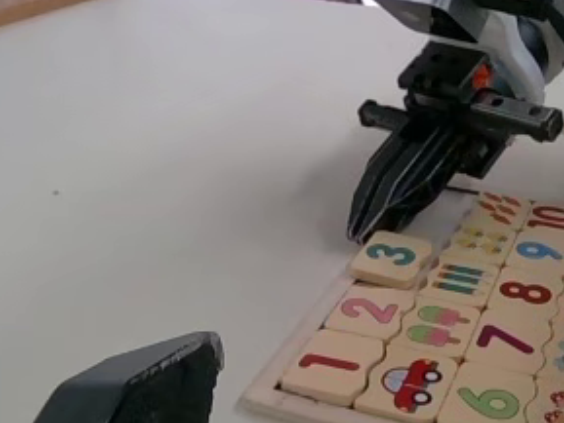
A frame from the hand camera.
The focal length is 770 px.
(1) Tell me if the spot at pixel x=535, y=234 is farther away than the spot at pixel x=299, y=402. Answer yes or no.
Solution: Yes.
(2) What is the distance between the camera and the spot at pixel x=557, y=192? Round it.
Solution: About 40 cm.
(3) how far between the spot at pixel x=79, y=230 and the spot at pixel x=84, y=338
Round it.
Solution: About 9 cm.
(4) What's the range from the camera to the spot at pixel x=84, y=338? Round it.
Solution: About 30 cm.
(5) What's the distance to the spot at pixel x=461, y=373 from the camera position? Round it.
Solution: About 26 cm.
